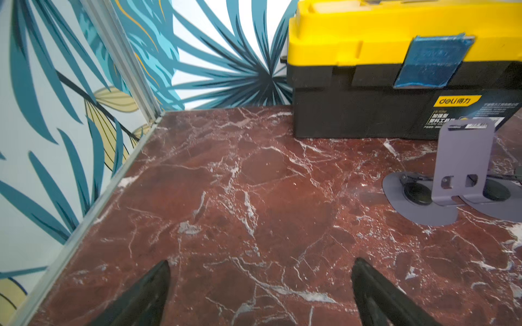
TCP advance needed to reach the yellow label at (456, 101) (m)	0.216
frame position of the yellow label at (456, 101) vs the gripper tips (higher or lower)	higher
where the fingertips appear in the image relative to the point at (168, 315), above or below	above
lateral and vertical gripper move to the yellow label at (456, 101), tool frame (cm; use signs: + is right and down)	[29.0, -4.2]
